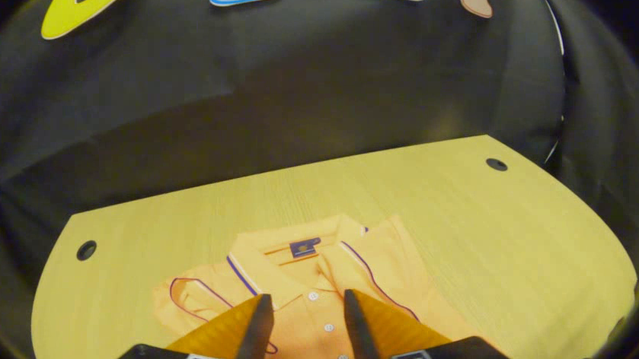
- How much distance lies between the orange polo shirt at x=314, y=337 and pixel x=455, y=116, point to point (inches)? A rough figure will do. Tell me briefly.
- I'd say 24 inches.
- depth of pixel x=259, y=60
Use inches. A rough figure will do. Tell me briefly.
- 14 inches or so.
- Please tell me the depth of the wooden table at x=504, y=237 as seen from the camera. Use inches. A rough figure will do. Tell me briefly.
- The camera is 11 inches from the wooden table at x=504, y=237.
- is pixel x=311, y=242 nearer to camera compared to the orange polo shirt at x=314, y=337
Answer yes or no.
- no
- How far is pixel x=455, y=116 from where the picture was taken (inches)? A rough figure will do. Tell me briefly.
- Around 21 inches.
